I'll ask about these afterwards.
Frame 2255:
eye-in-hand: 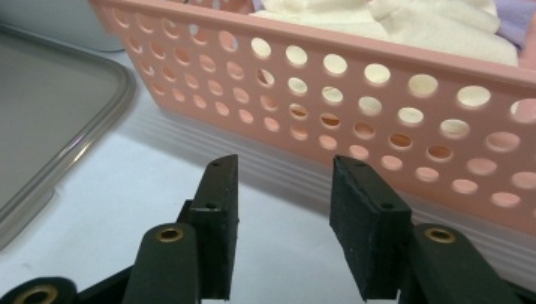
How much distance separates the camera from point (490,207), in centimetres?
about 13.9 centimetres
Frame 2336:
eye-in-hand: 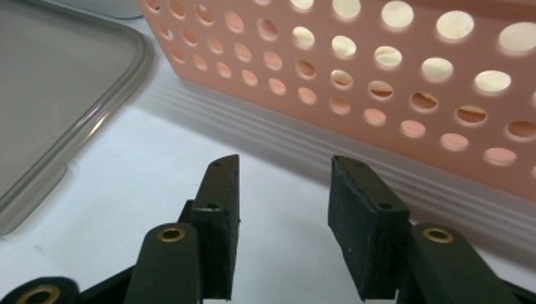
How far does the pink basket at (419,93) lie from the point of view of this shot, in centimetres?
about 11.6 centimetres
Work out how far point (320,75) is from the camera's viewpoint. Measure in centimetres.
about 12.9 centimetres
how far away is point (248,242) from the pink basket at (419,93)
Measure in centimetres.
about 8.6 centimetres
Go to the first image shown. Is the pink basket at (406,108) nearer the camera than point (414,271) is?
no
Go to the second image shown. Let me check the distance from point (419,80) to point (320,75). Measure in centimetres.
about 3.6 centimetres
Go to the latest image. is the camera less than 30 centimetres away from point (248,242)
yes
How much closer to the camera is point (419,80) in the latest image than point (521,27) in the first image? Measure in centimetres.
11.1 centimetres
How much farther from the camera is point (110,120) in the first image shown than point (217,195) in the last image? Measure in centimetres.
12.7 centimetres
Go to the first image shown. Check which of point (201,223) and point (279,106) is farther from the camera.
point (279,106)
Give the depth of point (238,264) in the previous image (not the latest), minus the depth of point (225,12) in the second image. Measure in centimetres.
2.0 centimetres
